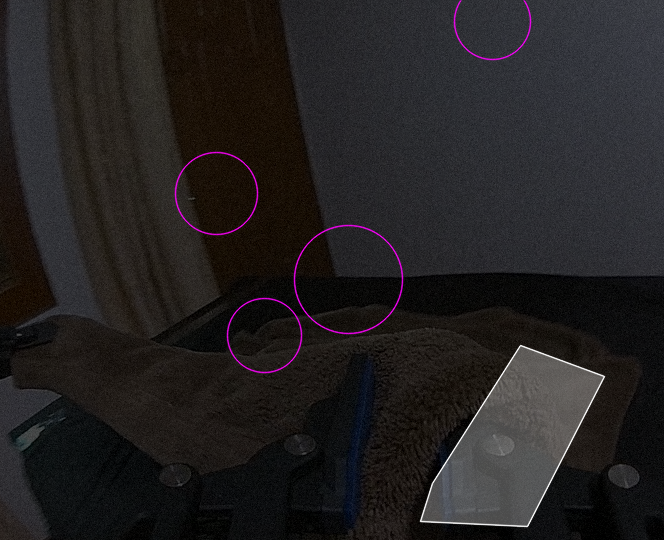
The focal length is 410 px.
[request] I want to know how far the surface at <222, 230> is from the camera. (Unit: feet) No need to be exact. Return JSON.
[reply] {"value_ft": 6}
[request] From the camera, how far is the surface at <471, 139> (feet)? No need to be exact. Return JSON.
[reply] {"value_ft": 5}
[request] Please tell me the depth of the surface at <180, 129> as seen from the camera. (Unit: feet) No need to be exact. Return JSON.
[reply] {"value_ft": 5}
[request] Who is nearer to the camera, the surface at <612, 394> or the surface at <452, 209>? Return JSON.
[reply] {"value": "surface at <612, 394>"}
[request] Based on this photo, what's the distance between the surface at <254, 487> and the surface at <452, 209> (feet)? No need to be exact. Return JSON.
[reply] {"value_ft": 6}
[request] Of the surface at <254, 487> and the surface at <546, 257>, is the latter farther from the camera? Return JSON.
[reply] {"value": true}
